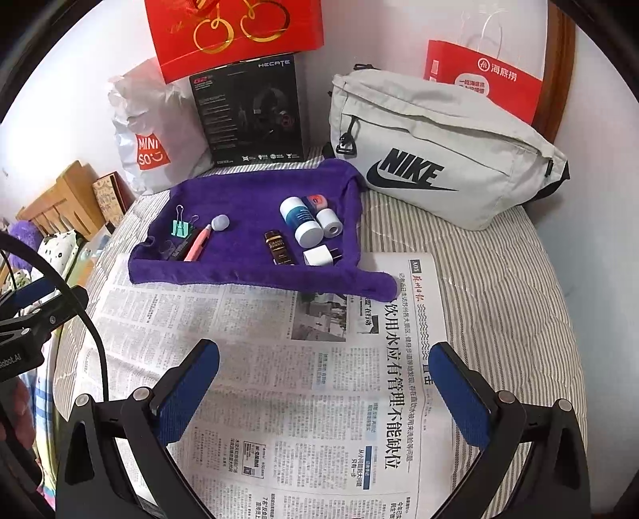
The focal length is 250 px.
Input: From where this photo was taken, how far away is the spot at (130,179) in cm?
Output: 42.8 centimetres.
Input: what is distance of the spot at (469,213) to the camera
(Unit: cm)
Output: 32.1 centimetres.
Input: Along the viewing direction, how far away is the spot at (148,326) in cm?
Output: 27.2 centimetres.
